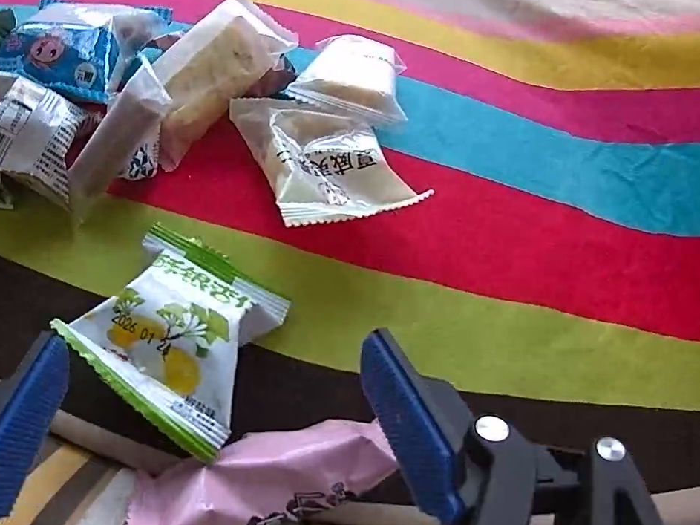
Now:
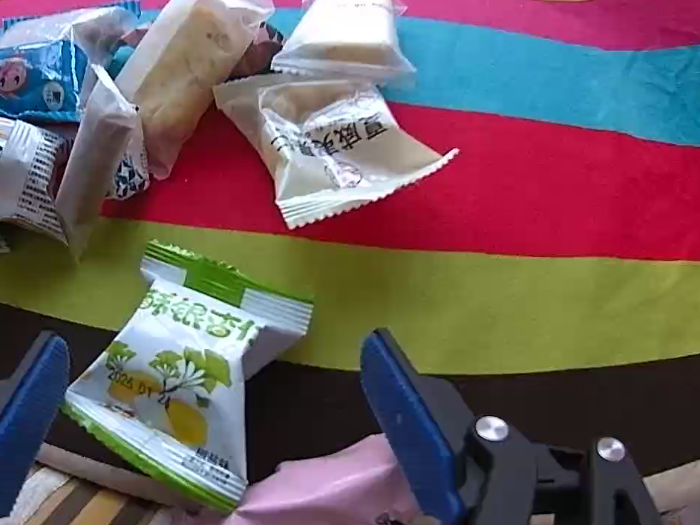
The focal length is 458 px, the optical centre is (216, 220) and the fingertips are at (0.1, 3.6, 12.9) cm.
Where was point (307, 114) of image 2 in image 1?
[309, 139]
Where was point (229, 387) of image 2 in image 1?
[226, 343]
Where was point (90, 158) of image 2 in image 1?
[116, 135]
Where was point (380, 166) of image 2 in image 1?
[364, 194]
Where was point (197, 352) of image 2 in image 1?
[202, 309]
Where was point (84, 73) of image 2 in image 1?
[116, 62]
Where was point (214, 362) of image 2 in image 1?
[216, 319]
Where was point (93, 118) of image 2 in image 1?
[129, 99]
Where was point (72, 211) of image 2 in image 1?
[84, 181]
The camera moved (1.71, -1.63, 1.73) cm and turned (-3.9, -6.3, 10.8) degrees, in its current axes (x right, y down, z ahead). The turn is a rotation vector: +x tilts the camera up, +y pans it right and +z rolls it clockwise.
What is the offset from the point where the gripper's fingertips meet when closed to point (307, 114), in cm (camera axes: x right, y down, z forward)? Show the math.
Match in image 1: (309, 139)
Lens distortion: small
With the camera's turn undone = (309, 139) rotated by (3.9, 6.3, -10.8) degrees = (344, 82)
Parallax in x = 344 − 307 = 37 px
Pixels from centre = 344 − 216 = 128 px
Depth = (focal length × move right − pixels from centre × move ahead) ÷ parallax = (458 × 1.71 − 128 × 1.73) ÷ 37 = (783.18 − 221.44) ÷ 37 = 561.74 ÷ 37 = 15.2 cm
Right of the camera = (x − centre x) × depth ÷ focal length = (307 − 216) × 15.2 ÷ 458 = 3.0 cm
Down from the camera = (y − centre y) × depth ÷ focal length = (114 − 220) × 15.2 ÷ 458 = -3.5 cm
From the fingertips = (right, down, depth) − fingertips = (3.0, -3.5, 15.2) − (0.1, 3.6, 12.9) = (2.9, -7.1, 2.3) cm
Would closing now pinch that exact spot? no
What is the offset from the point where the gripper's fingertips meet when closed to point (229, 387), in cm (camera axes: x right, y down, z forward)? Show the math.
Match in image 1: (226, 343)
Lens distortion: small
With the camera's turn undone = (226, 343) rotated by (3.9, 6.3, -10.8) degrees = (296, 303)
Parallax in y = 303 − 387 = -84 px
Pixels from centre = 303 − 220 = 83 px
Depth = (focal length × move down − pixels from centre × move ahead) ÷ parallax = (458 × (-1.63) − 83 × 1.73) ÷ (-84) = (-746.54 − 143.59) ÷ (-84) = -890.13 ÷ (-84) = 10.6 cm
Right of the camera ≈ 0.3 cm
Down from the camera ≈ 4.1 cm
From the fingertips = (right, down, depth) − fingertips = (0.3, 4.1, 10.6) − (0.1, 3.6, 12.9) = (0.2, 0.5, -2.3) cm
Would closing now pinch that exact spot? yes
